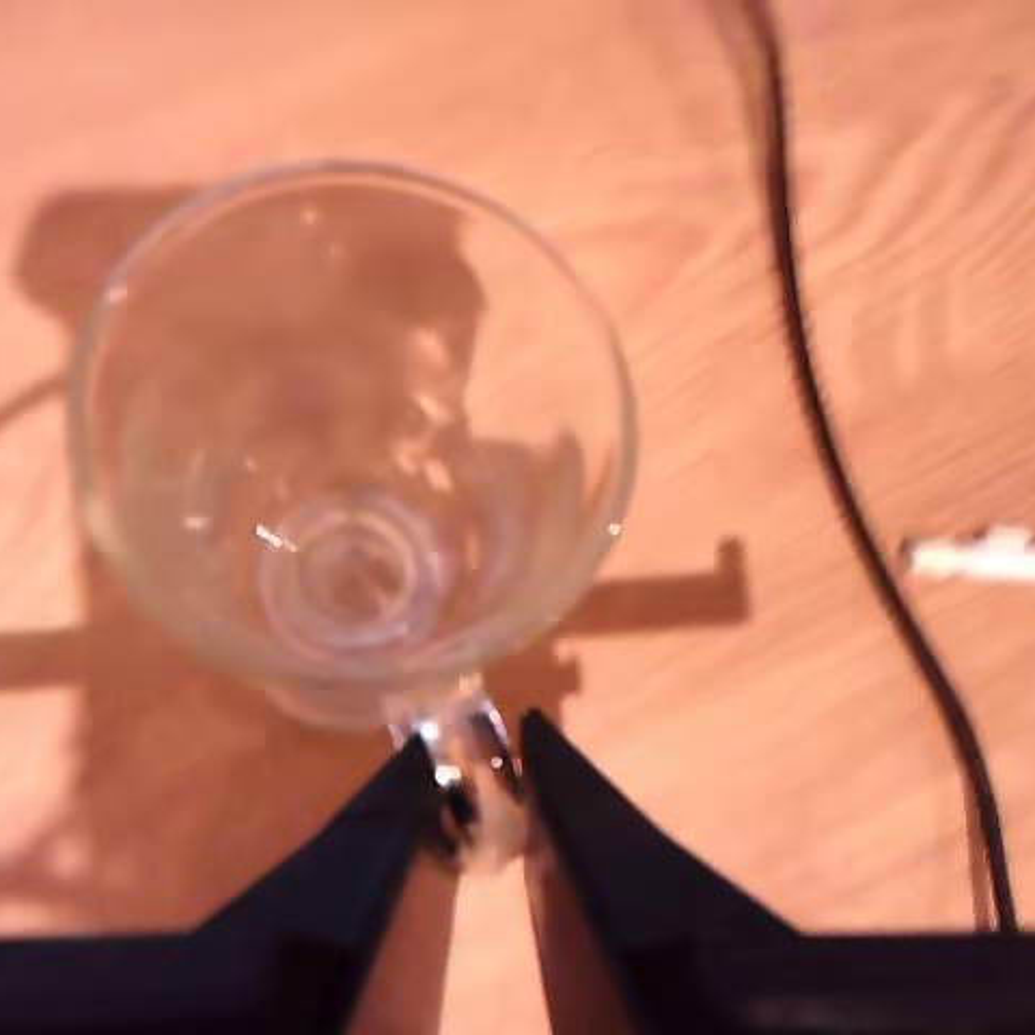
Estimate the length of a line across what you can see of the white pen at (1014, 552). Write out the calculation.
Real size ~ 1.4 cm
Edge pixels: (1013, 583), (1016, 527)
Size in pixels = sqrt((1016 - 1013)**2 + (583 - 527)**2) = 56 px
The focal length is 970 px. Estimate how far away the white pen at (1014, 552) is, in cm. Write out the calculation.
Depth = focal length * real size / size in pixels = 970 * 1.4 / 56 = 24.2 cm
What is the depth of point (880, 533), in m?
0.245
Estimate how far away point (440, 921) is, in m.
0.111
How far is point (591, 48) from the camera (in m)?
0.245
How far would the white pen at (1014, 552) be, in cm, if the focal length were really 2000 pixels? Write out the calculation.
Depth = focal length * real size / size in pixels = 2000 * 1.4 / 56 = 50.0 cm
